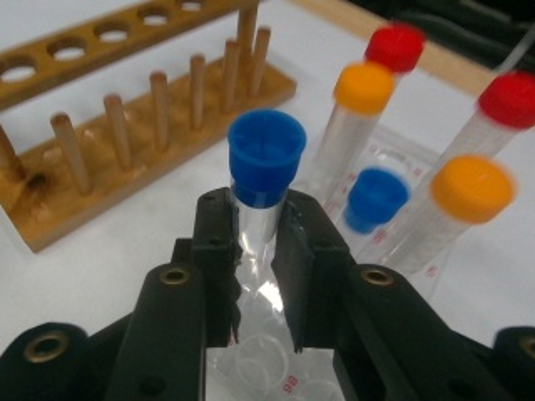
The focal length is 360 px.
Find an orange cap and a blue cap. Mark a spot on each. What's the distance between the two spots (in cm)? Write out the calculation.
Orange cap: pixel (473, 189), depth ≈ 10.9 cm
Blue cap: pixel (266, 134), depth ≈ 7.3 cm
Difference in the image plane ≈ 6.9 cm
Depth difference = 10.9 - 7.3 = 3.6 cm
Straight-line distance = sqrt(difference in the image plane^2 + depth difference^2) = sqrt(6.9^2 + 3.6^2) = 7.8 cm
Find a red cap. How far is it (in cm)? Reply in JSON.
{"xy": [517, 97], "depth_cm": 12.8}
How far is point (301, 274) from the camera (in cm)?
7.9
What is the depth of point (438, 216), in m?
0.12
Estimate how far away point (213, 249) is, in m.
0.07
